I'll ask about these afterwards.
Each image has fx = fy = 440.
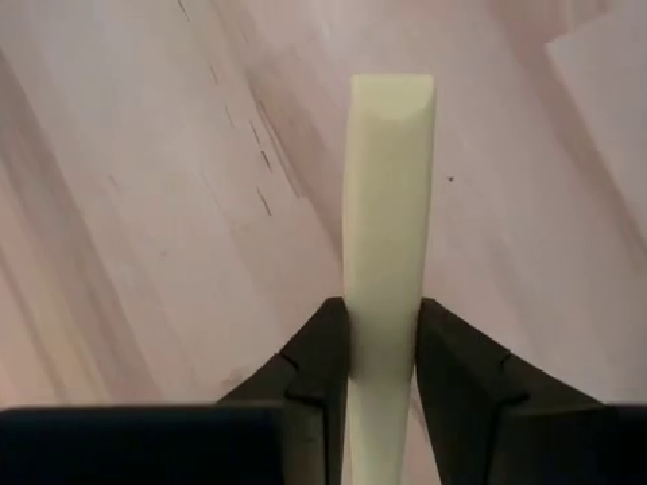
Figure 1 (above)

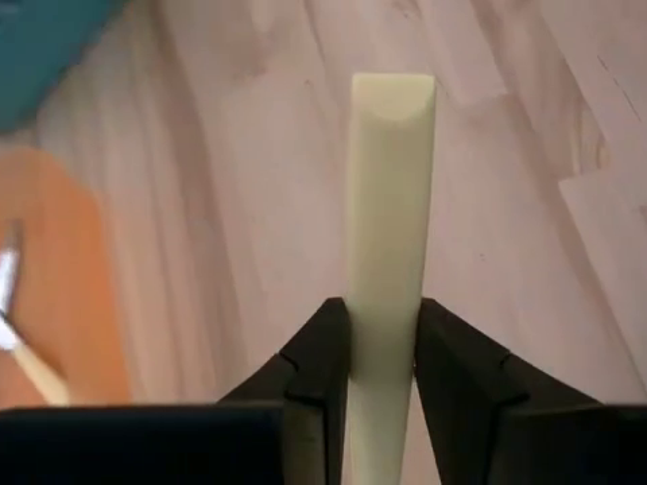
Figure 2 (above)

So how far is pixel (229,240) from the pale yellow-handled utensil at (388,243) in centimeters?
26.1 cm
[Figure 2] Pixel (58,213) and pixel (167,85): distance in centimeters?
14.5 cm
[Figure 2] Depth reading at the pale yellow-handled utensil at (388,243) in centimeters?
9.5 cm
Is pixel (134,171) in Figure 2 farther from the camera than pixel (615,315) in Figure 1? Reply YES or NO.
YES
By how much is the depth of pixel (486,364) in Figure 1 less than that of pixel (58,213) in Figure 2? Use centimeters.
25.1 cm
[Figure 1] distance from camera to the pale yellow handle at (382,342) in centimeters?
9.9 cm
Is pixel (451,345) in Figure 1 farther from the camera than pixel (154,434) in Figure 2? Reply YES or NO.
YES
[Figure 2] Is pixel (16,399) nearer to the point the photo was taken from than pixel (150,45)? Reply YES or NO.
YES
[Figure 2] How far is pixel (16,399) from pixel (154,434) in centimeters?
38.0 cm
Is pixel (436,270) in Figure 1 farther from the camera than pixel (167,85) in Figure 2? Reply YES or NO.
NO
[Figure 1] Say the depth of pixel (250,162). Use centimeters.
22.6 cm
